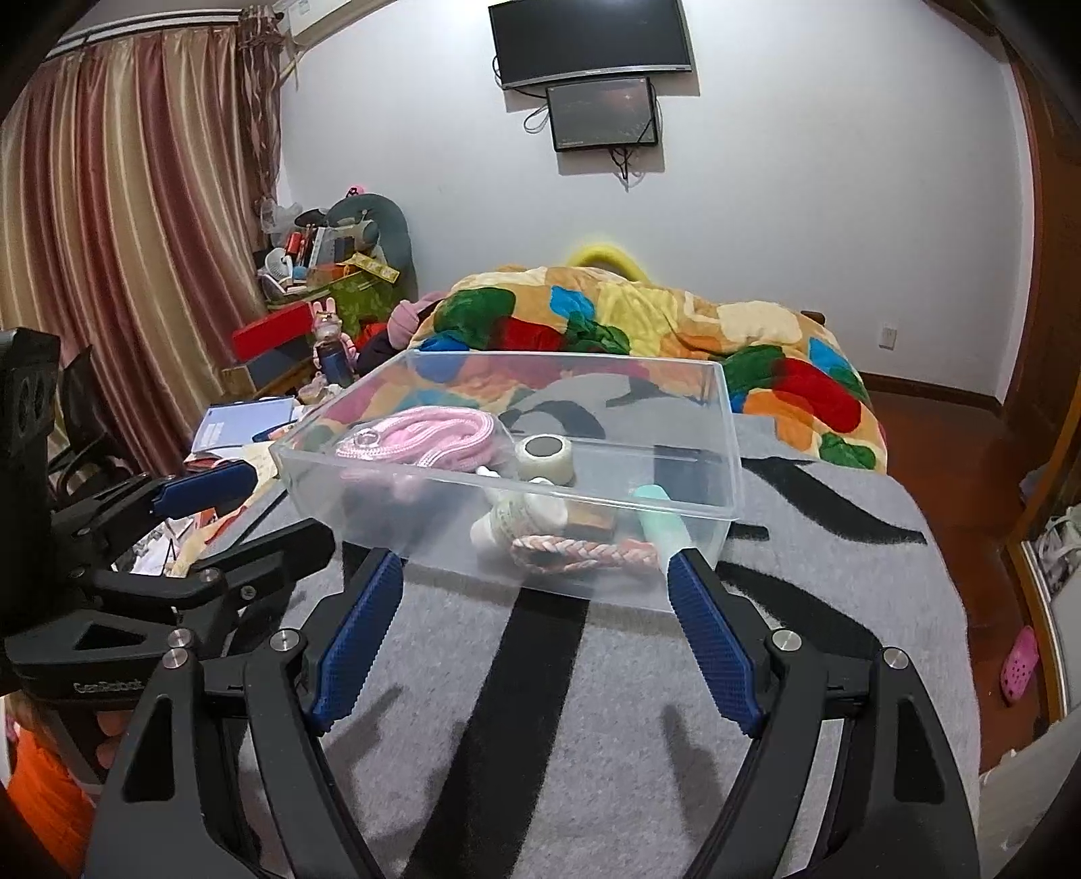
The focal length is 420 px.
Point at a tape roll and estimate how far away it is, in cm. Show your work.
Position in the image: (542, 453)
Edges: (516, 459), (572, 459)
Span in pixels = 572 - 516 = 56 px
Real span ≈ 3.7 cm
Depth = focal length * real span / span in pixels = 420 * 3.7 / 56 = 27.8 cm
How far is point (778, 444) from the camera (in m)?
0.361
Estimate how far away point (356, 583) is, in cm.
9.5
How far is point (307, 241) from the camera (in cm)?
162.6
